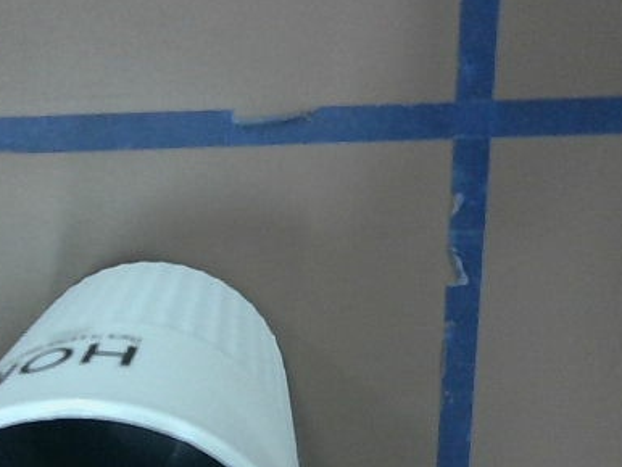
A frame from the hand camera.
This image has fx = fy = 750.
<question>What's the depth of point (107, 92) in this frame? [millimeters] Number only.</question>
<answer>198</answer>
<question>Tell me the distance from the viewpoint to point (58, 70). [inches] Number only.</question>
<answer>7.7</answer>
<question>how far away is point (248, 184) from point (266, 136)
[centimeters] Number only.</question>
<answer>1.4</answer>
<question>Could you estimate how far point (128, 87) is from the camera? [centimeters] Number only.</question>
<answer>19.8</answer>
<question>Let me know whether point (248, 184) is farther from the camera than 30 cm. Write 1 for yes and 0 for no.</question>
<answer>0</answer>
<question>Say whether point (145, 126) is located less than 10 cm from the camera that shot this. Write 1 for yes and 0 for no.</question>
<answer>0</answer>
